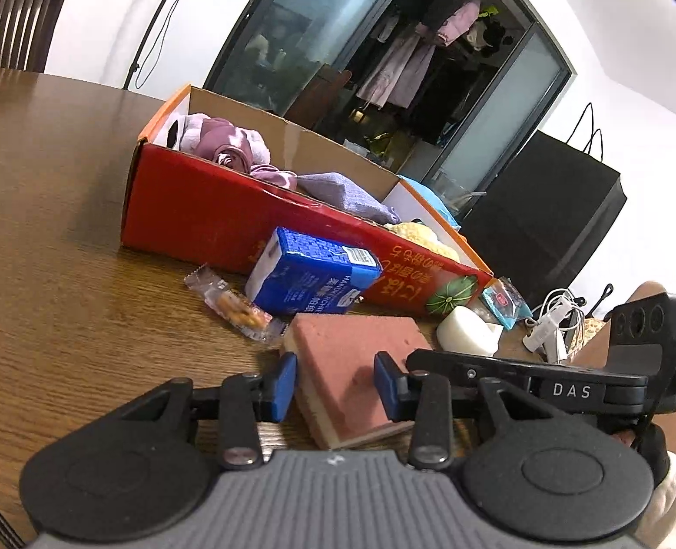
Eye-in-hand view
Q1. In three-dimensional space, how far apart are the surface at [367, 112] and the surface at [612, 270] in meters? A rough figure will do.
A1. The estimated distance from the surface at [612, 270] to the surface at [367, 112] is 2.8 m.

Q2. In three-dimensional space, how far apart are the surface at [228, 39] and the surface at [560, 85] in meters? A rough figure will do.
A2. The estimated distance from the surface at [560, 85] to the surface at [228, 39] is 2.6 m.

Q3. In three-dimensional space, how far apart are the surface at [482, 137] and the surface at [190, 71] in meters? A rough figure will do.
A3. The estimated distance from the surface at [190, 71] to the surface at [482, 137] is 2.1 m.

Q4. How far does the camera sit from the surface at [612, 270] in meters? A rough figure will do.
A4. The camera sees the surface at [612, 270] at a depth of 1.8 m.

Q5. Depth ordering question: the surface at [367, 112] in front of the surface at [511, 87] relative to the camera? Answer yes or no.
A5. no

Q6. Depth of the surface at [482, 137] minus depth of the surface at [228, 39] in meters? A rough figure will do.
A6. The additional distance from the camera to the surface at [482, 137], beyond the surface at [228, 39], is 0.9 m.

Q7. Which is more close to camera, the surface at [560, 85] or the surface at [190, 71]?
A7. The surface at [560, 85] and the surface at [190, 71] differ in depth, and the closer of them is the surface at [190, 71].

